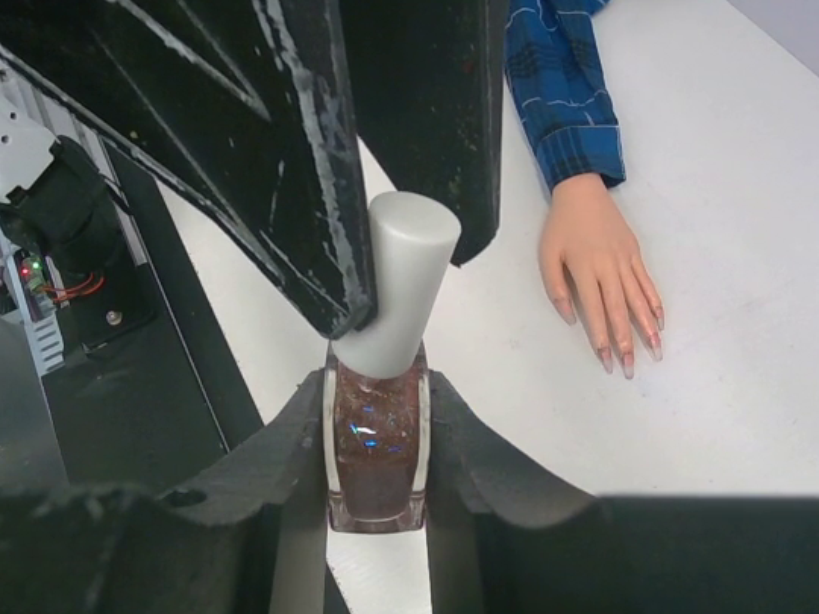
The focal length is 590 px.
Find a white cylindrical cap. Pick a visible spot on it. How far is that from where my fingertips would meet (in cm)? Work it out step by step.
Where the fingertips would meet: at (378, 383), depth ≈ 14.9 cm
White cylindrical cap: at (414, 229), depth ≈ 9.5 cm
Ahead = object depth − fingertip depth = 9.5 − 14.9 = -5.4 cm
Right of the fingertips ≈ 0.6 cm
Down from the fingertips ≈ -3.1 cm
Total distance = √(ahead² + right² + down²) = √((-5.4)² + 0.6² + (-3.1)²) = 6.3 cm
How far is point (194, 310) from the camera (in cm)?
56.7
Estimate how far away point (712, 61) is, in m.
0.668
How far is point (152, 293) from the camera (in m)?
0.568
